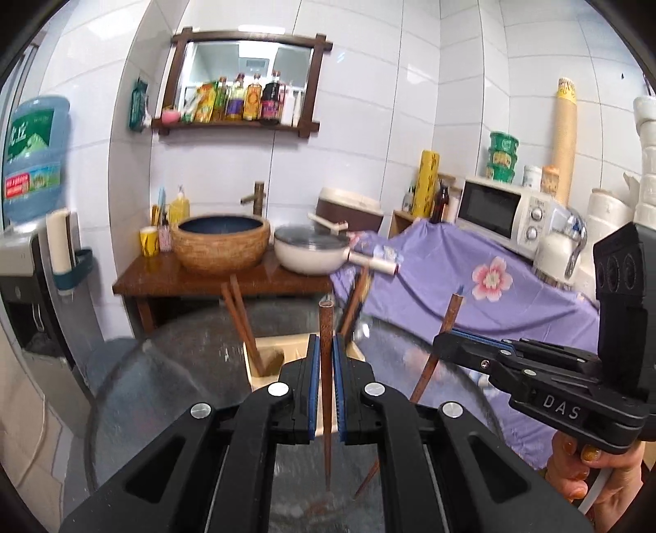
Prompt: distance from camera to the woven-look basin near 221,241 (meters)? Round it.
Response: around 0.73 m

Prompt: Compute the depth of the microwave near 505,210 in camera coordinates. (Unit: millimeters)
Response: around 769 mm

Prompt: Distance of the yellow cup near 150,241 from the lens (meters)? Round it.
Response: around 0.86 m

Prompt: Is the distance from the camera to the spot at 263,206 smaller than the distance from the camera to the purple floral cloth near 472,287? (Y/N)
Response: N

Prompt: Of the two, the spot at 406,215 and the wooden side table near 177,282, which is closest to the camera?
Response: the wooden side table near 177,282

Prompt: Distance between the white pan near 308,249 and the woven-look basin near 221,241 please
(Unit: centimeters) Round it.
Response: around 28 cm

